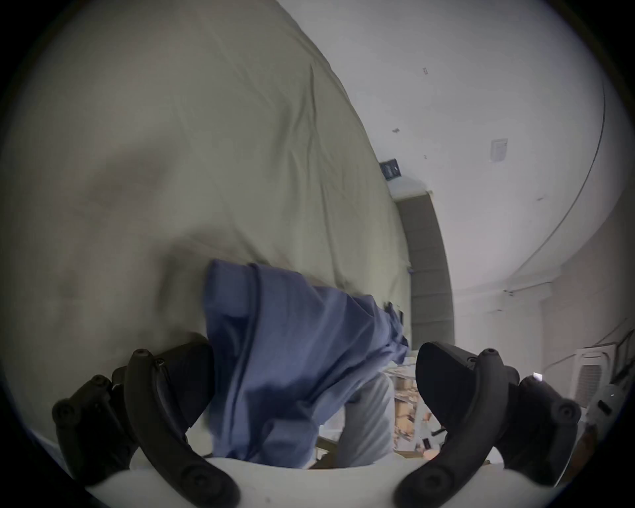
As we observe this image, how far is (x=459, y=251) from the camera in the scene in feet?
4.32

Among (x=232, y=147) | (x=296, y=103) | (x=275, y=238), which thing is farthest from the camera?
(x=296, y=103)

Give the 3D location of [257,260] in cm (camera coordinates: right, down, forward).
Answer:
(-4.3, 0.4, 13.0)

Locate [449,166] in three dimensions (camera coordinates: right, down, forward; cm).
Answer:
(104.0, -69.4, 114.1)

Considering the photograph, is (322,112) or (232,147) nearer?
(232,147)

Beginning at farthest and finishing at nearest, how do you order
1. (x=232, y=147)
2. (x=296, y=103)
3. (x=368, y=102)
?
(x=368, y=102)
(x=296, y=103)
(x=232, y=147)

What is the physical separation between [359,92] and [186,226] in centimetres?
113.6

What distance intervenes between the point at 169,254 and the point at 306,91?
34.8 centimetres

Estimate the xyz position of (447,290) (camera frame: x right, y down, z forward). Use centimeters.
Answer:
(88.1, 24.5, 105.9)

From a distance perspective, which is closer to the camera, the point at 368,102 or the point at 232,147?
the point at 232,147

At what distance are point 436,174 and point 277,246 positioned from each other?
1.61 metres

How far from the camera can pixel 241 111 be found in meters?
0.12

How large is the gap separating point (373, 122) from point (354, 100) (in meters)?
0.20

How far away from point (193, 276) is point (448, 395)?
13.2 centimetres

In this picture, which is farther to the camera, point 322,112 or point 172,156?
point 322,112

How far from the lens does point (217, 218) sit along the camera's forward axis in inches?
4.05

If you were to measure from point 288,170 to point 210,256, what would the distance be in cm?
12.8

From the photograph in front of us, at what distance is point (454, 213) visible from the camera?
1.37 m

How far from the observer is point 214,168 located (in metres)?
0.10

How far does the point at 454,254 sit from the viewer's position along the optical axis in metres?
1.32

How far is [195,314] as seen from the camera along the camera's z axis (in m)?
0.08

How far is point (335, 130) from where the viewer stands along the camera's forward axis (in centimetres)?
37.2

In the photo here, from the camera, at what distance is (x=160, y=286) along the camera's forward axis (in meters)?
0.07
